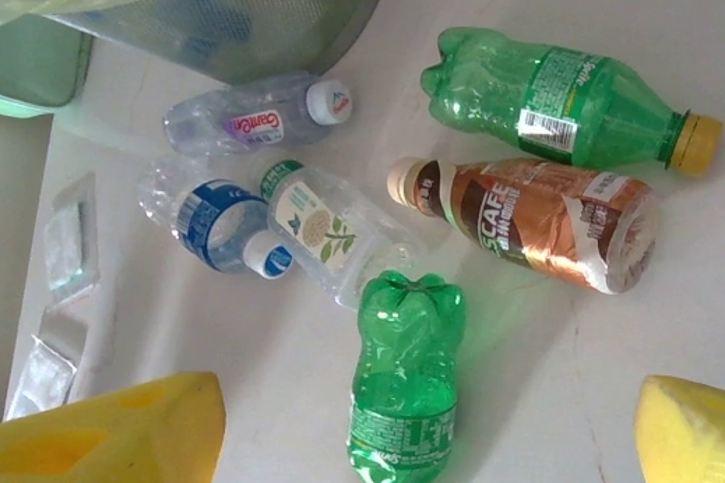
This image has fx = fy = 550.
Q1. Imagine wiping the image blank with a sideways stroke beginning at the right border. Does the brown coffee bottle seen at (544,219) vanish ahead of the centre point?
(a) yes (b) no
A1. a

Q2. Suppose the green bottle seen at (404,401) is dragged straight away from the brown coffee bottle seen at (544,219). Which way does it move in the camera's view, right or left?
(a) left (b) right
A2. a

